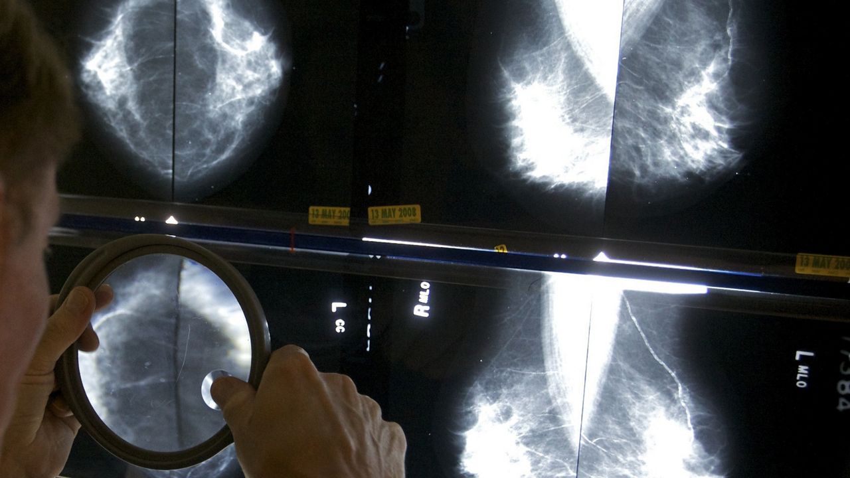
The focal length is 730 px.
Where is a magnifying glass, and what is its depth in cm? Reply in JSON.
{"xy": [163, 350], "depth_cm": 48.2}
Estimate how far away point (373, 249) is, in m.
0.534
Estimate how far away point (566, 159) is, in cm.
50.6
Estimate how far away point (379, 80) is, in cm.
51.3
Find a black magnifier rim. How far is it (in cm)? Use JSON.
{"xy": [72, 365], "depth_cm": 38.3}
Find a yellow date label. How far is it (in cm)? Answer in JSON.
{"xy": [394, 214], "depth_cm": 52.6}
